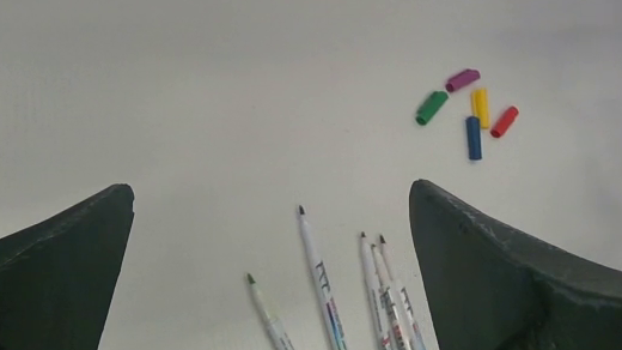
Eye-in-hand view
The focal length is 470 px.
Query: Lateral offset direction of the thin white green-tipped marker pen at x=415, y=339 relative to the TCP: left or right?
Result: right
